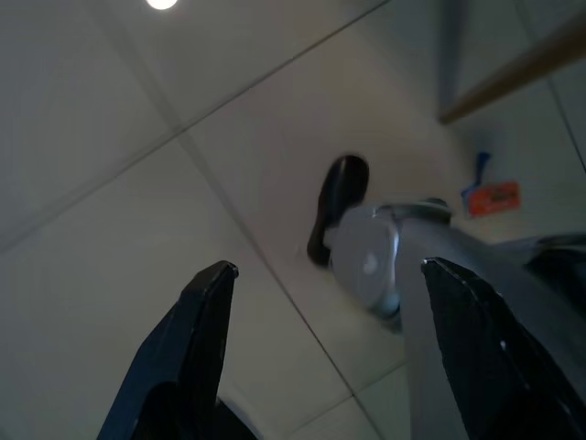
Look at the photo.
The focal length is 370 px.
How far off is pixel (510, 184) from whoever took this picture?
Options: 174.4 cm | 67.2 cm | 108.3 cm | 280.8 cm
67.2 cm
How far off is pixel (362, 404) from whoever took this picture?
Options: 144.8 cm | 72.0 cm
72.0 cm
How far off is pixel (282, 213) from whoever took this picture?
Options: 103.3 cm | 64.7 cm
64.7 cm
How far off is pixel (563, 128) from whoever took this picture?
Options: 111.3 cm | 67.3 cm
67.3 cm
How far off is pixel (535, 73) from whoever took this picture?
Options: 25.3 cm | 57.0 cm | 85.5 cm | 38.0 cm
38.0 cm
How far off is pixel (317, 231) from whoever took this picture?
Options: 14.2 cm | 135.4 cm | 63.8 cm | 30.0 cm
63.8 cm
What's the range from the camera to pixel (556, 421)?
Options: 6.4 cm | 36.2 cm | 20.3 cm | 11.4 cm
6.4 cm
